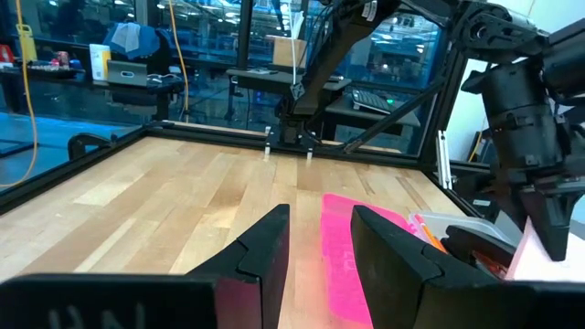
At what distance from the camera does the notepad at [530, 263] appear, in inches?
11.5 inches.
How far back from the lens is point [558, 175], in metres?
0.282 metres.
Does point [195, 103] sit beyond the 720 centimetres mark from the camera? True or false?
False.
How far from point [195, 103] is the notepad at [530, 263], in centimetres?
310.9 centimetres.
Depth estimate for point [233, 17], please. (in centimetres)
279.8 centimetres.
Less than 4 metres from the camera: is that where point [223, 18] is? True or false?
True.
